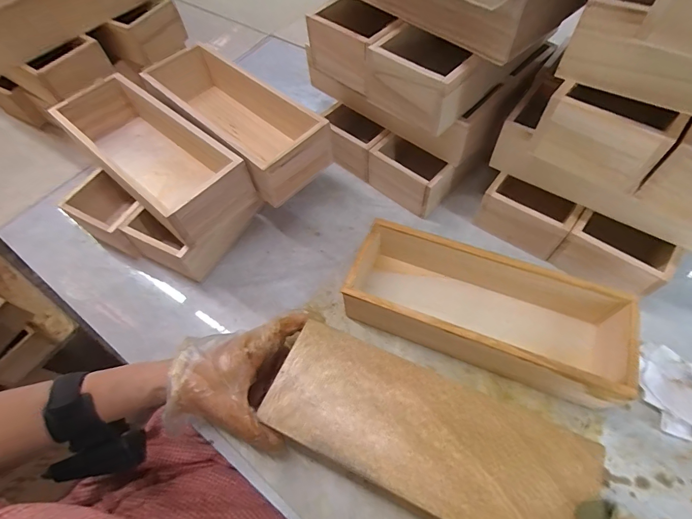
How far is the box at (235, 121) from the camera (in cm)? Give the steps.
Endpoints: (178, 51), (313, 179)
Physical size ≈ 24.3 cm
Size in the image = √((313 - 178)² + (179 - 51)²) = 186 px
Focal length ≈ 370 px
Depth = focal length · physical size / size in the image = 370 · 24.3 / 186 = 48.3 cm
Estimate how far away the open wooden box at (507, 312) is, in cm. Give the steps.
Endpoints: (350, 267), (639, 363)
Physical size ≈ 32.2 cm
Size in the image = √((639 - 350)² + (363 - 267)²) = 305 px
Depth = focal length · physical size / size in the image = 370 · 32.2 / 305 = 39.1 cm
